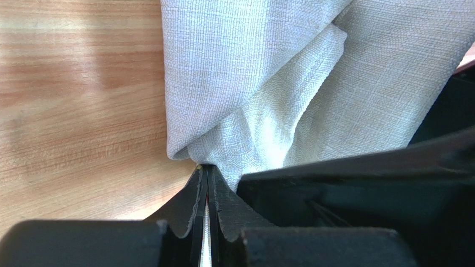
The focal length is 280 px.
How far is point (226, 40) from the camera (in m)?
0.107
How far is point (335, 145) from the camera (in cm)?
14.3
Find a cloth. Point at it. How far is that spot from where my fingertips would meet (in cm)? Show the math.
Where the fingertips would meet: at (207, 172), depth ~ 14.9 cm
Cloth: at (310, 66), depth ~ 12.9 cm
Ahead = object depth - fingertip depth = 12.9 - 14.9 = -2.0 cm
Right of the fingertips ~ 4.9 cm
Down from the fingertips ~ -5.3 cm
Distance = sqrt(ahead**2 + right**2 + down**2) = sqrt((-2.0)**2 + 4.9**2 + (-5.3)**2) = 7.5 cm
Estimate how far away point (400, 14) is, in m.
0.117
